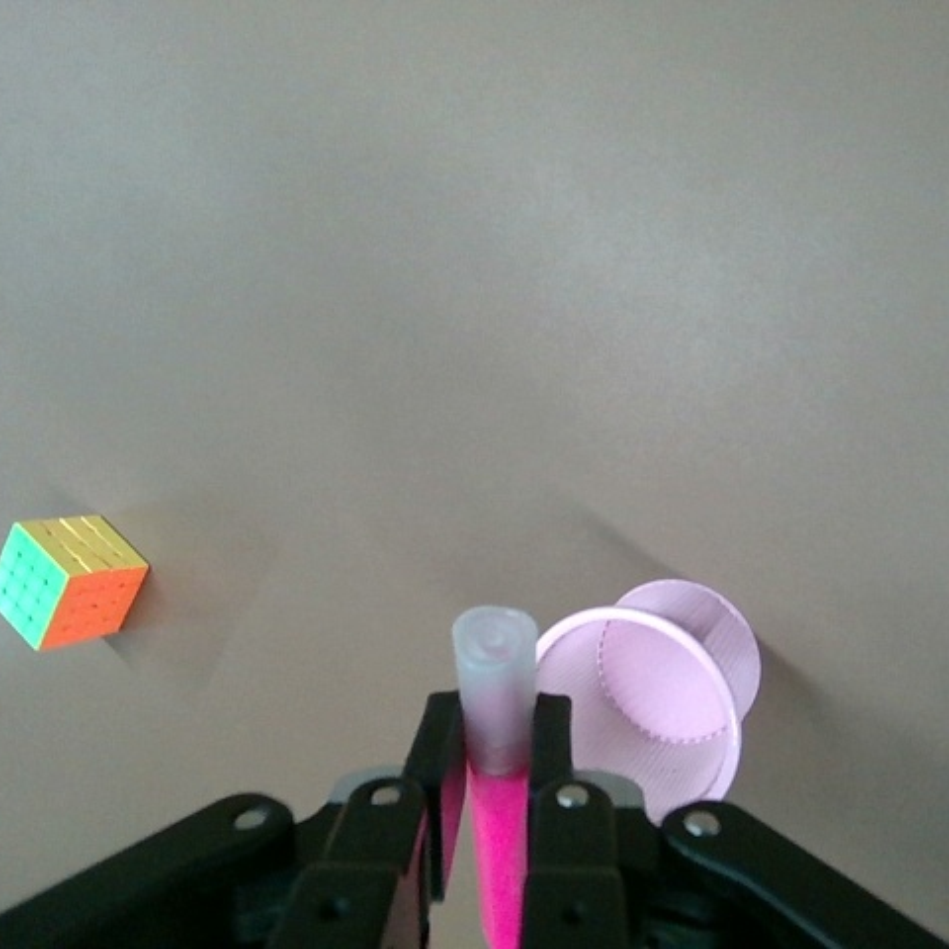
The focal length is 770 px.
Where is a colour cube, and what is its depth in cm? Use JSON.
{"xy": [66, 584], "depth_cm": 46.6}
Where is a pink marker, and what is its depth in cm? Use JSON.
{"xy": [495, 692], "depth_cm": 14.0}
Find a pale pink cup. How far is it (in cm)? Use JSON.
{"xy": [647, 696], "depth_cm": 38.3}
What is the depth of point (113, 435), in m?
0.527
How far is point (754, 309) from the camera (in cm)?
36.1
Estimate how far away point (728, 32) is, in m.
0.360
